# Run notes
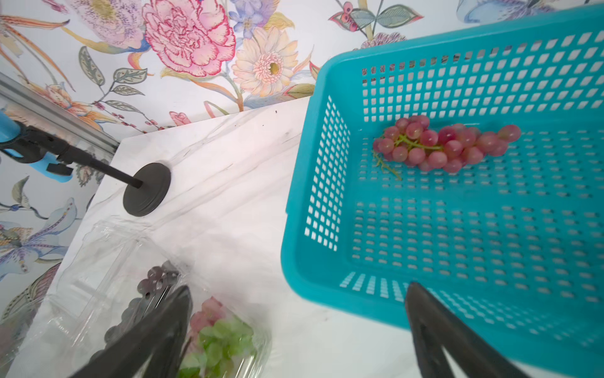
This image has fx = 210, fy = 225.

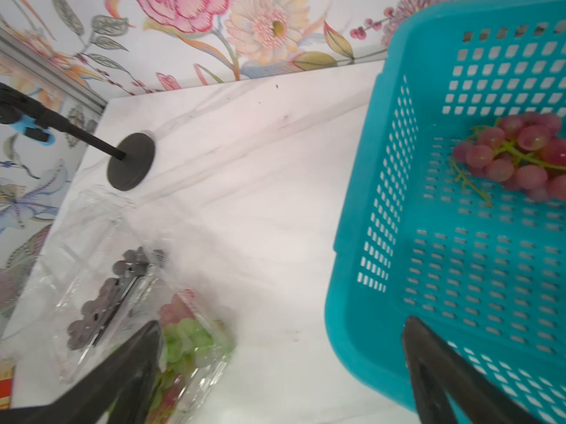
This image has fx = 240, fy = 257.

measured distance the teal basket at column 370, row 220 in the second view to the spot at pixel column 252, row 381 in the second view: 20.6 centimetres.
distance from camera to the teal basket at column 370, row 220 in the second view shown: 17.6 centimetres.
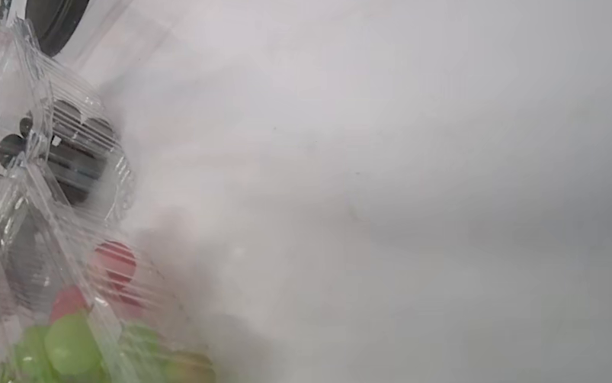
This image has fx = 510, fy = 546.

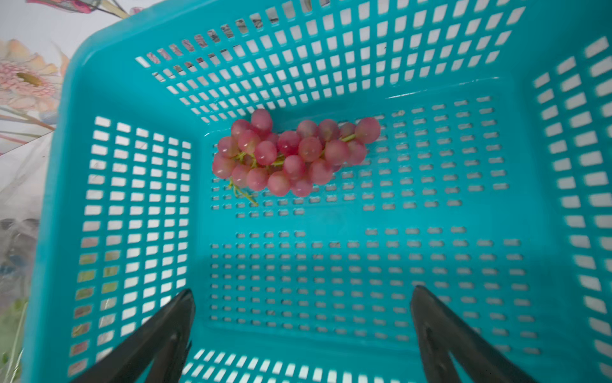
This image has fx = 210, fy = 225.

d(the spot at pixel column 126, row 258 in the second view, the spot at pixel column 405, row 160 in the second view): 37.1 centimetres.
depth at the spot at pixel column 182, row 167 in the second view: 39.7 centimetres.
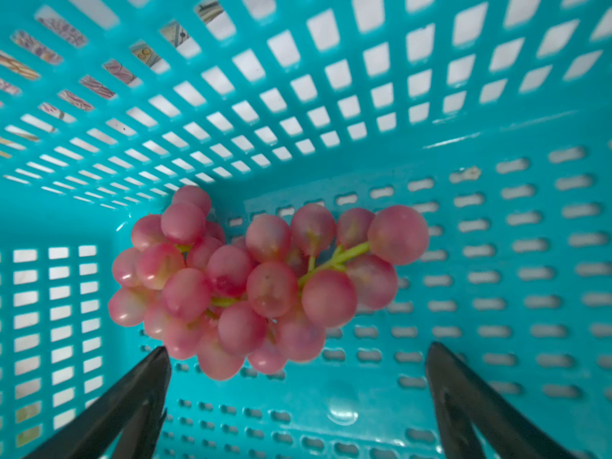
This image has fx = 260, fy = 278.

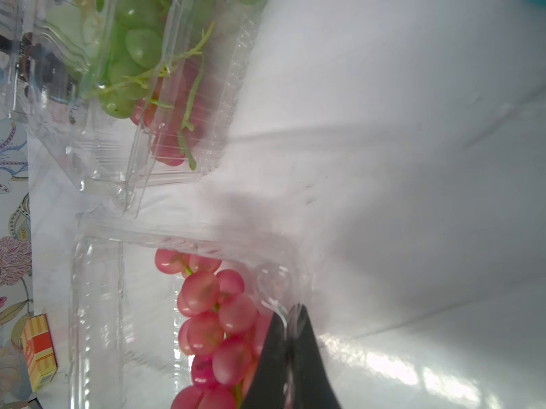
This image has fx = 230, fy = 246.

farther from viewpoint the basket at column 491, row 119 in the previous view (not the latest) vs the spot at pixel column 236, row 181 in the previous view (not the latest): The spot at pixel column 236, row 181 in the previous view (not the latest).
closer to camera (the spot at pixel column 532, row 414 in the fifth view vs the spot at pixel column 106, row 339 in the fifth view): The spot at pixel column 532, row 414 in the fifth view.
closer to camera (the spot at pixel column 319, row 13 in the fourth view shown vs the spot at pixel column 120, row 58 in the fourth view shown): The spot at pixel column 319, row 13 in the fourth view shown.
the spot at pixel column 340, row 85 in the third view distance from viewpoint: 16.7 centimetres.
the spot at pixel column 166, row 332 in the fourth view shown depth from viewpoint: 7.5 centimetres.
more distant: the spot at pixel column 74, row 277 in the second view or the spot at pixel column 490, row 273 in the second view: The spot at pixel column 74, row 277 in the second view.
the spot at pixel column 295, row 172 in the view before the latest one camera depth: 11.7 centimetres.
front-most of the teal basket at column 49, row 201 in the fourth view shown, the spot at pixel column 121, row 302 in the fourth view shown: The teal basket at column 49, row 201 in the fourth view shown.
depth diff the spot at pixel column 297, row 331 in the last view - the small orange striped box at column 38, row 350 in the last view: -30.5 centimetres.
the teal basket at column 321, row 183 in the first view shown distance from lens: 23.5 centimetres.
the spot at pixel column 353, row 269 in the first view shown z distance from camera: 25.0 centimetres.
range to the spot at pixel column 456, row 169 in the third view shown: 13.6 centimetres.
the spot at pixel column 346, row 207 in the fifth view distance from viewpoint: 11.4 centimetres.
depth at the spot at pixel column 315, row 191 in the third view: 16.1 centimetres.
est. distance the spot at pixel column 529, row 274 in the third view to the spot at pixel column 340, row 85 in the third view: 7.5 centimetres.
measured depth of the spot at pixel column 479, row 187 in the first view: 24.6 centimetres.
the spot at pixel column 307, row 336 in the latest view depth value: 8.0 centimetres.
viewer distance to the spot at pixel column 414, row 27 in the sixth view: 9.2 centimetres.
